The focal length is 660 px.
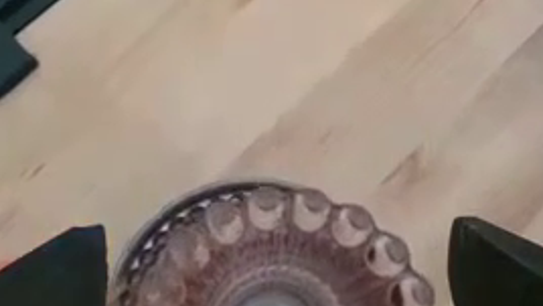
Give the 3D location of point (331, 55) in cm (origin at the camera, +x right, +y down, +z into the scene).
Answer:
(2.4, -4.1, 27.8)

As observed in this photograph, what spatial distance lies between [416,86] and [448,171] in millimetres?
38

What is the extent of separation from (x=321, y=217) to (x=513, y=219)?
7.76 inches

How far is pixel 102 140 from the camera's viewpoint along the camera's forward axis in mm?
262

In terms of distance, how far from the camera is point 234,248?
0.291ft

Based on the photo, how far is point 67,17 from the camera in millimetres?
275

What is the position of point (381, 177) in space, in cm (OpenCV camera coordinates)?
(4.3, 1.0, 26.6)

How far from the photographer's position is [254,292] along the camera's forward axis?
0.088m

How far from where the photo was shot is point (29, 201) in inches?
10.00

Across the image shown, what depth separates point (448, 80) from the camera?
0.278 meters

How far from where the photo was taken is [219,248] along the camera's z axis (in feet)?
0.290

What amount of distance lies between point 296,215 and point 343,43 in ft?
0.655

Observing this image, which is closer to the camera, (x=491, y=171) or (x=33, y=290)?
(x=33, y=290)

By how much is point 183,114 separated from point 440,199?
10.8 centimetres

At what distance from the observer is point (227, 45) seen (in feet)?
0.906

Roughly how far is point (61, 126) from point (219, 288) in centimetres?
19.4

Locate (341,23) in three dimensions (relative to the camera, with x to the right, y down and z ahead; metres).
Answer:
(0.029, -0.055, 0.282)

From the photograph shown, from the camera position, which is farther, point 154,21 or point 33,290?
point 154,21

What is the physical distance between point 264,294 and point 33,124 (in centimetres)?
20.1

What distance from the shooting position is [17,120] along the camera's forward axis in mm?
262
